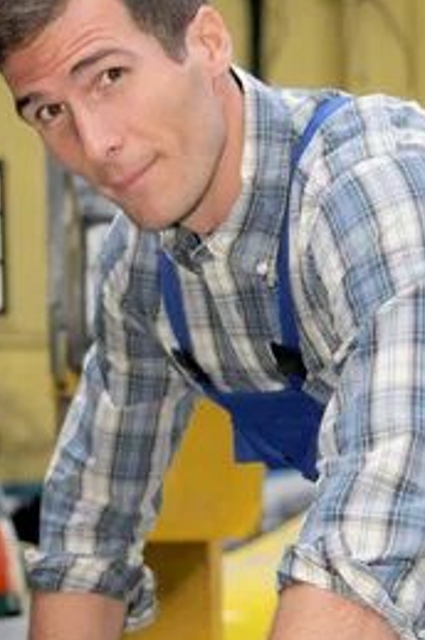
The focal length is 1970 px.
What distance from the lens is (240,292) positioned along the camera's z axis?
2.03m

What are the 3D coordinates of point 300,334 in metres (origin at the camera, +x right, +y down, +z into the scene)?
(0.09, 0.02, 2.01)

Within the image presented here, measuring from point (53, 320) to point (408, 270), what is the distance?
347 cm

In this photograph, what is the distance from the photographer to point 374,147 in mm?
1868

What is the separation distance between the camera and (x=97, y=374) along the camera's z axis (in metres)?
2.31

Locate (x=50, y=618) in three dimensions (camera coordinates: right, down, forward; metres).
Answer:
(-0.18, 0.33, 2.19)

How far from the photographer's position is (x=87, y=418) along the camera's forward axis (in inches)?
90.9

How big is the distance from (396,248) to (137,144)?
29 cm

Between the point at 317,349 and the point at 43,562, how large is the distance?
1.47ft

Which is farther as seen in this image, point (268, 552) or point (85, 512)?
point (268, 552)

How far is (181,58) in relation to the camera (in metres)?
1.91

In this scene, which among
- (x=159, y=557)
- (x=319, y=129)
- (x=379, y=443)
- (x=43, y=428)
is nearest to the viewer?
(x=379, y=443)

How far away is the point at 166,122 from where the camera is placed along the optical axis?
1901 millimetres

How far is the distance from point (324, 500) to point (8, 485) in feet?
37.8

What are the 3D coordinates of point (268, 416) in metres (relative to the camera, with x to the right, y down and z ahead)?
(0.06, 0.11, 2.19)

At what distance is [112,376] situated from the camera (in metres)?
2.29

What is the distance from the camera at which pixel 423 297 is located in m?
1.71

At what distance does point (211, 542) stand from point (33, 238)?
974 cm

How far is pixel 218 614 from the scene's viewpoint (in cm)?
391

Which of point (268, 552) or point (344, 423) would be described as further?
point (268, 552)

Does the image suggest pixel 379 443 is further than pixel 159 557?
No

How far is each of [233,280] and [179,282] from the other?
0.11 meters

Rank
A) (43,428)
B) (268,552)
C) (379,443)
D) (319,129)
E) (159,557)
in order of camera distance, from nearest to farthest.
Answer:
(379,443), (319,129), (159,557), (268,552), (43,428)
